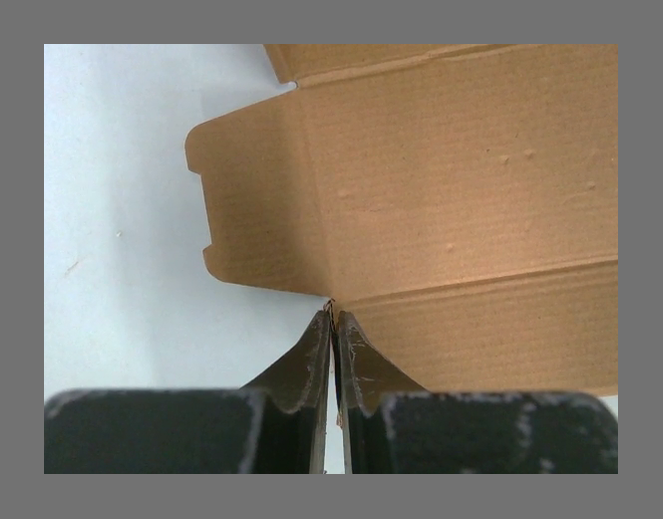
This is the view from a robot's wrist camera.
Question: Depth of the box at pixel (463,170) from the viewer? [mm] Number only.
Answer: 150

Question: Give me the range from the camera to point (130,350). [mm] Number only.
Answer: 174

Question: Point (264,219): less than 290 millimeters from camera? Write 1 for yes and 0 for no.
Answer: 1

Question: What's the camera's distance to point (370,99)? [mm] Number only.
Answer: 152

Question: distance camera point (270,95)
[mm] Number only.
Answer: 165

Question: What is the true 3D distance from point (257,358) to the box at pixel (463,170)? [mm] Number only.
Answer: 116

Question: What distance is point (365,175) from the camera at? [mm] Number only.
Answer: 153

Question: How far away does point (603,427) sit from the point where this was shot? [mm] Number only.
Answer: 31

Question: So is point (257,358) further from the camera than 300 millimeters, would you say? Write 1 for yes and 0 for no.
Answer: 0

